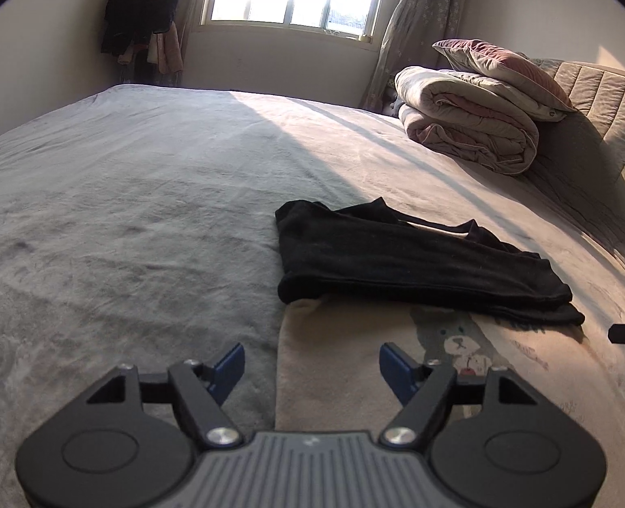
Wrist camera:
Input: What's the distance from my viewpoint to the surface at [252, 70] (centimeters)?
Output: 202.8
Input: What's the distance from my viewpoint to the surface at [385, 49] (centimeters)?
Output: 180.1
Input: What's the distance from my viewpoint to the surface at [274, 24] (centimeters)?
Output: 187.8
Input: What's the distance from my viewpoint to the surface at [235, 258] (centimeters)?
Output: 26.0
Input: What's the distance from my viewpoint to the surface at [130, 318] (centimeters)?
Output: 18.2
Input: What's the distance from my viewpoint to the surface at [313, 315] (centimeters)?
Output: 21.6
